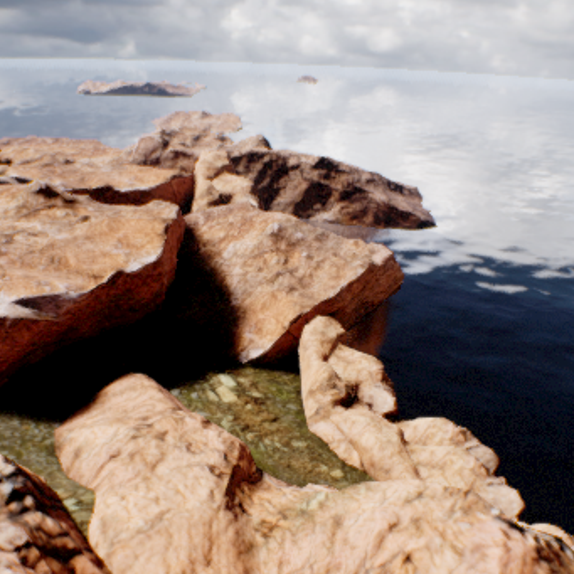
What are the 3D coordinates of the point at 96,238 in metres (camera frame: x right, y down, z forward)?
(-17.48, -4.26, 49.41)

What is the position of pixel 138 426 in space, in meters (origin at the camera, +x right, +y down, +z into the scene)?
(-8.75, 8.32, 30.73)

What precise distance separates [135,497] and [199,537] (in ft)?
13.6

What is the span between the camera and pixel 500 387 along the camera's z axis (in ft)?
167

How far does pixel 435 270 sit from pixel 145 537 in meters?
61.1

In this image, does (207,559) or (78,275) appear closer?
(207,559)

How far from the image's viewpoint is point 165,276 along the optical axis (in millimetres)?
50224

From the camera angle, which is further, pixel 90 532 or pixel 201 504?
pixel 201 504

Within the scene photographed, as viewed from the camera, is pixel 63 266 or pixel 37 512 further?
pixel 63 266

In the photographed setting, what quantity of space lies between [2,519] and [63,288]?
22.2 metres

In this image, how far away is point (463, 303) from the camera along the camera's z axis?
6710cm

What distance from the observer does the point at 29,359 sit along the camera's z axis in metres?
38.1

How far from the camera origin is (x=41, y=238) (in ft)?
160

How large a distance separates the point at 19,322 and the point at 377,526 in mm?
25405

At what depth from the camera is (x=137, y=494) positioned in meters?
26.3

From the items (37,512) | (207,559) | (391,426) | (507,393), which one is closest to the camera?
(37,512)

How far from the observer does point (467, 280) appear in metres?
73.9

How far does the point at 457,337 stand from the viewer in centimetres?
5935

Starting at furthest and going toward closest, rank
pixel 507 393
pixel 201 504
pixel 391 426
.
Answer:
pixel 507 393 → pixel 391 426 → pixel 201 504

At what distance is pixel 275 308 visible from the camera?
52.4 m

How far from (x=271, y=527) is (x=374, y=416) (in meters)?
16.3

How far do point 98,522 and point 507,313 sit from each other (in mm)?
54748

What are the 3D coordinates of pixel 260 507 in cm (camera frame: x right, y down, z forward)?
(-144, 1178, 2750)
